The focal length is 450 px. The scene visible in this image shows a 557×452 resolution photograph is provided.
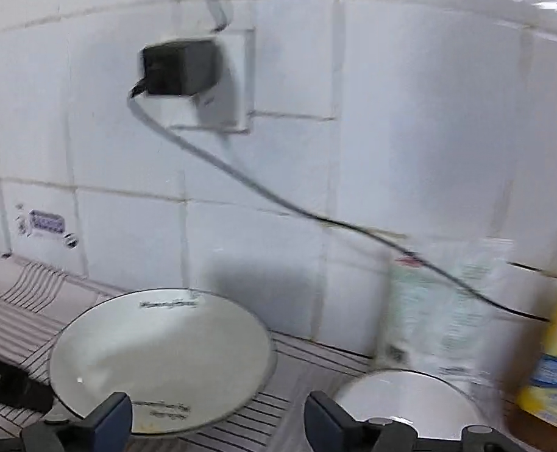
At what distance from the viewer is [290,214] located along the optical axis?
1.410 feet

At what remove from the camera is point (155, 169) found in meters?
0.459

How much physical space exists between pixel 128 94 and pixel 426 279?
13.15 inches

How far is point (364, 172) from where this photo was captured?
0.390m

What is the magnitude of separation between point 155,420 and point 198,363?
8.4cm

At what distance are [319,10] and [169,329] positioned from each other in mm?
334

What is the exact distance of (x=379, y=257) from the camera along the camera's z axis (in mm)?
414

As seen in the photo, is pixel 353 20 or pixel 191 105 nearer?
pixel 353 20

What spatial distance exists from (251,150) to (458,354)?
257 mm

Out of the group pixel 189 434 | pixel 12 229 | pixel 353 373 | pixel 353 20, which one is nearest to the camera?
pixel 189 434

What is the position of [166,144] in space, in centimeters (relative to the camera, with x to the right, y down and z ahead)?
(-11.0, -8.5, 44.4)

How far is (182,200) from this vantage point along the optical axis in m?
0.463

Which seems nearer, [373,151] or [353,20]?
[353,20]

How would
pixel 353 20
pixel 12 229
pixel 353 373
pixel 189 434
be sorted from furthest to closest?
pixel 12 229 → pixel 353 373 → pixel 353 20 → pixel 189 434

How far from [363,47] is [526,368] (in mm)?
334

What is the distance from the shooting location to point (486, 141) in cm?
34.3

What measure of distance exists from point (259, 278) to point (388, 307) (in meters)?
0.140

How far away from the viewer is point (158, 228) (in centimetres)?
48.5

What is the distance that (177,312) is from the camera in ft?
1.489

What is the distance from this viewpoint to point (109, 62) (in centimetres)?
42.9

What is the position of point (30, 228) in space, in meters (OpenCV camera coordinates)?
(-0.336, -0.006, 0.556)

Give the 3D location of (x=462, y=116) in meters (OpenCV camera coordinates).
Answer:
(0.151, -0.093, 0.344)

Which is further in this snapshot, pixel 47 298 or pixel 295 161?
pixel 47 298
